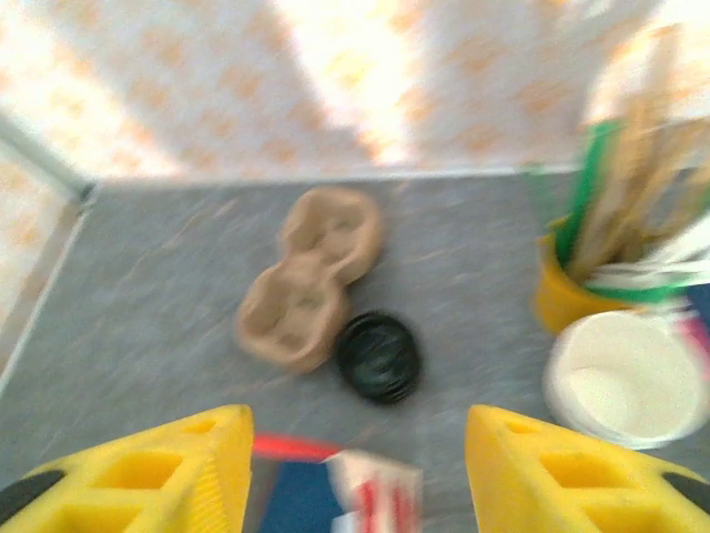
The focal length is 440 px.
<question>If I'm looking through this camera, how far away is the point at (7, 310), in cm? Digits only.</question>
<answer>70.2</answer>
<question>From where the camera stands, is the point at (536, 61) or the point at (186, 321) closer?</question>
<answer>point at (536, 61)</answer>
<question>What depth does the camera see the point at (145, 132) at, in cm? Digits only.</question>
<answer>65.4</answer>
